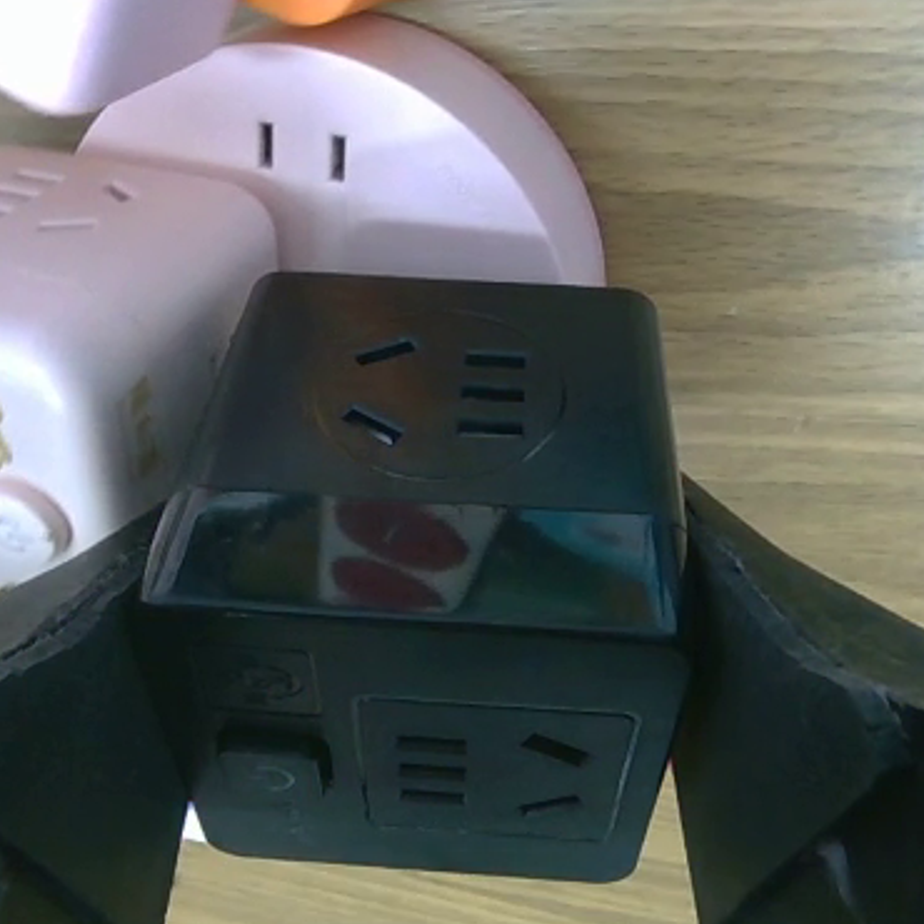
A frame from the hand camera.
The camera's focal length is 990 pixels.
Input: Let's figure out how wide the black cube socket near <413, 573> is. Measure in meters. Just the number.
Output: 0.055
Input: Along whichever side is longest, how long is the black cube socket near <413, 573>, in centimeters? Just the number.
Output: 7.8
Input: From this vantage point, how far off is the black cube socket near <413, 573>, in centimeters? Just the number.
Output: 10.3
